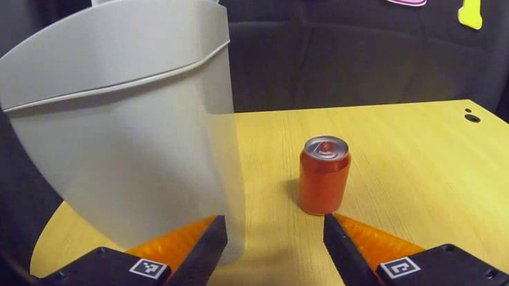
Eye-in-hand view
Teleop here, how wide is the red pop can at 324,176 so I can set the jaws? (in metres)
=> 0.060 metres, roughly.
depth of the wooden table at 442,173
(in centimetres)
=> About 32.8 centimetres from the camera.
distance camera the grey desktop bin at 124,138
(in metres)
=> That's 0.106 metres.
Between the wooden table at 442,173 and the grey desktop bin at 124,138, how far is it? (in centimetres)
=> ~47.8 centimetres
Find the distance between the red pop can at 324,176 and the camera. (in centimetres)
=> Estimated at 24.6 centimetres.
